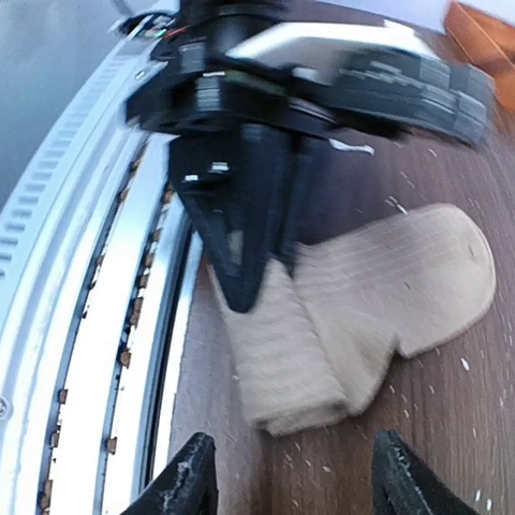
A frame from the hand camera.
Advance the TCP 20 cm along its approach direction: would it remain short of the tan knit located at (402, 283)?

no

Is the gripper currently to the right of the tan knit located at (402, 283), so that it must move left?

no

